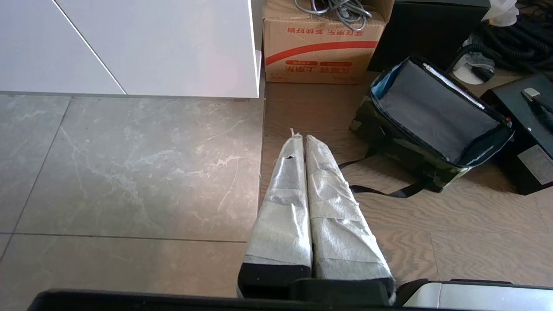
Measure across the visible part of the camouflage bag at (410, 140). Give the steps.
True span ≈ 28.2 cm
Edges: (361, 104), (460, 177)
Span in the image = √((460 - 361)² + (177 - 104)²) = 123 px
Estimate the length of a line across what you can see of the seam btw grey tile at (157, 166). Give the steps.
True span ≈ 61.5 cm
Edges: (45, 162), (259, 170)
Span in the image = √((259 - 45)² + (170 - 162)²) = 214 px
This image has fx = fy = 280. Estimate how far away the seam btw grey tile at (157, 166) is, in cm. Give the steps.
Depth = focal length · true span / span in the image = 280 · 61.5 / 214 = 80.5 cm
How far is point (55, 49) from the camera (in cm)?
60.1
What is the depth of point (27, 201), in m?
0.742
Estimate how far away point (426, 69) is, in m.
0.725
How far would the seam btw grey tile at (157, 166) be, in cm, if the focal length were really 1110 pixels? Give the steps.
Depth = focal length · true span / span in the image = 1110 · 61.5 / 214 = 319.0 cm
